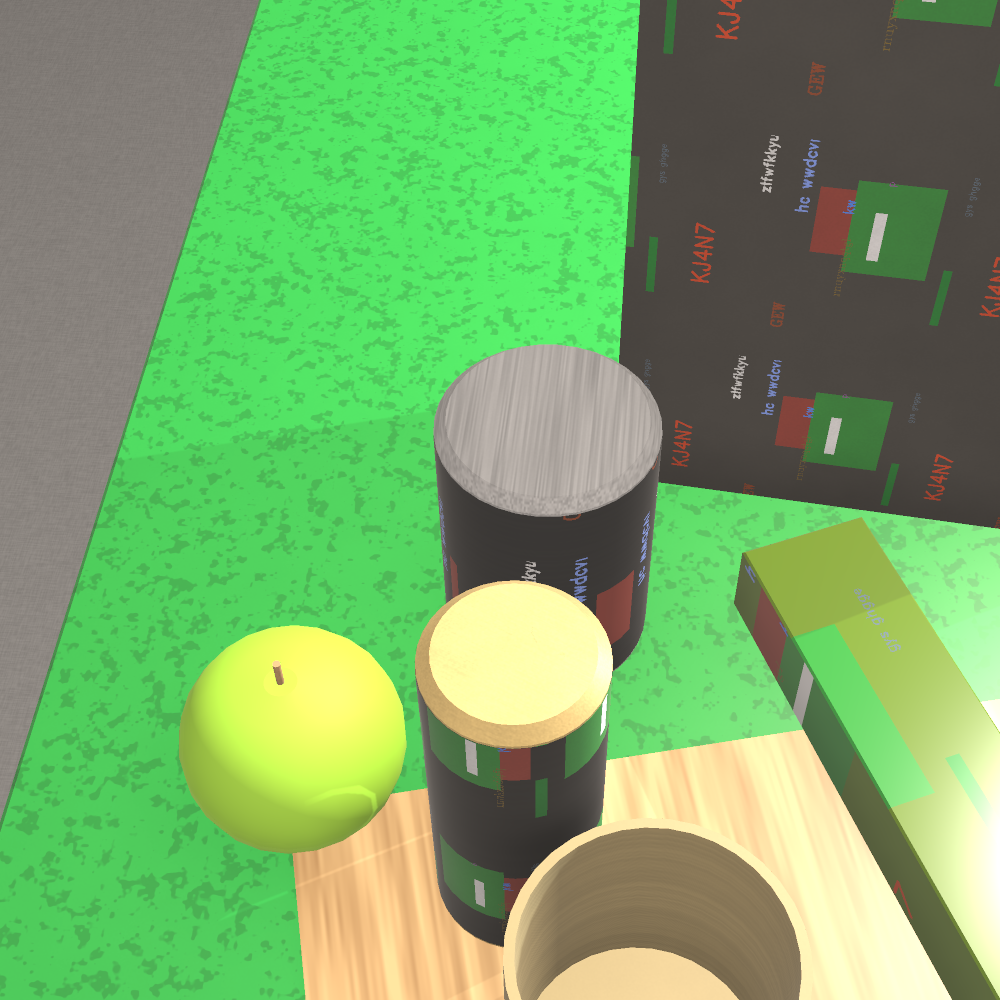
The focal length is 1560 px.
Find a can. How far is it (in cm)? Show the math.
Location: (510, 739)
Opposite edges: (426, 772), (606, 753)
Size in the image = √((606 - 426)² + (772 - 753)²) = 181 px
Physical size ≈ 5.1 cm
Depth = focal length · physical size / size in the image = 1560 · 5.1 / 181 = 44.0 cm
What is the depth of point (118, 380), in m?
1.684
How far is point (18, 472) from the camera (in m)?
1.604
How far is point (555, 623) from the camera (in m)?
0.421
